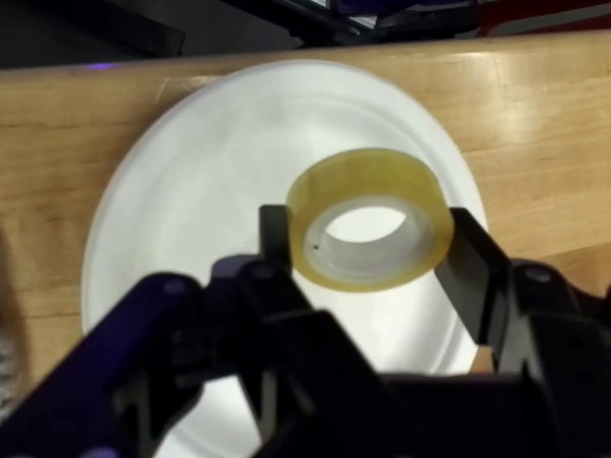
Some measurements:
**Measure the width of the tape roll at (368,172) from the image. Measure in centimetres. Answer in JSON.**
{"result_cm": 4.4}

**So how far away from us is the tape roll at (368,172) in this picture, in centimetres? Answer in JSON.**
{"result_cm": 14.9}

